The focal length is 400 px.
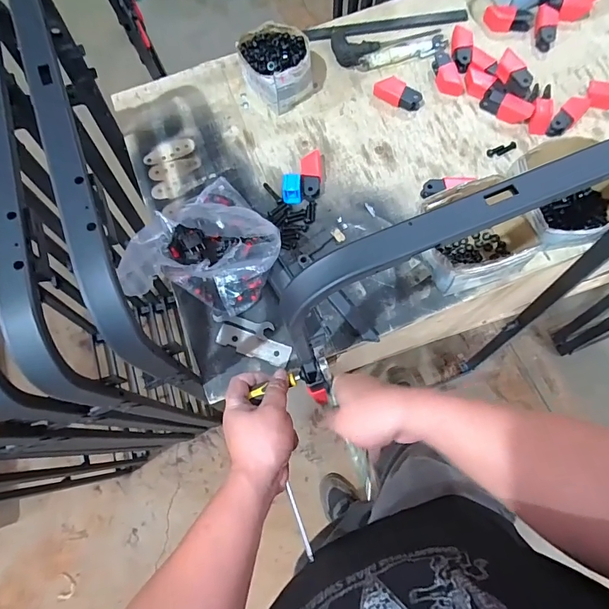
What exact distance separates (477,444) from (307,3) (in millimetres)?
2492

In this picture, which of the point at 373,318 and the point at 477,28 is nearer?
the point at 373,318

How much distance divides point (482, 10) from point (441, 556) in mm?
991

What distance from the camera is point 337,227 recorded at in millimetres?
678

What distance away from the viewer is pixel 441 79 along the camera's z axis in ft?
2.516

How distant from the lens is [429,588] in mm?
278

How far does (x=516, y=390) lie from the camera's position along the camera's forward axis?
1314 mm

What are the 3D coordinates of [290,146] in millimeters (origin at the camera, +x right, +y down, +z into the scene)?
(-26, -288, 740)

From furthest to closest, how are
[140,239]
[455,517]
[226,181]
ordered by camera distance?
[226,181] → [140,239] → [455,517]

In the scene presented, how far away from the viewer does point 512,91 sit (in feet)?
2.413

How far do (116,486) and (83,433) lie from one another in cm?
88.1

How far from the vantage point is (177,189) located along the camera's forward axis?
0.722 meters

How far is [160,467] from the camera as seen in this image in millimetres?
1297

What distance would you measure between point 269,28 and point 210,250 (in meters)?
0.432

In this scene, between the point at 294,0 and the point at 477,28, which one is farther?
the point at 294,0

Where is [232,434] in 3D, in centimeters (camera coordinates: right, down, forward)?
(-7.8, 14.0, 43.7)

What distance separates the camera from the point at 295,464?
128.0 cm

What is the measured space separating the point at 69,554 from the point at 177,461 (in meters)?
0.413

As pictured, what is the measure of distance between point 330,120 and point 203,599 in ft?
2.409

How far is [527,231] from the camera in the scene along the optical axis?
621 millimetres

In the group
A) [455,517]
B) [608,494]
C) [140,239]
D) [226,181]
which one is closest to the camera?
[608,494]

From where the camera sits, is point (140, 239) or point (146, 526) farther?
point (146, 526)

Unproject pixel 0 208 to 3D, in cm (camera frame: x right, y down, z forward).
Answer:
(-27.5, -8.7, 36.6)
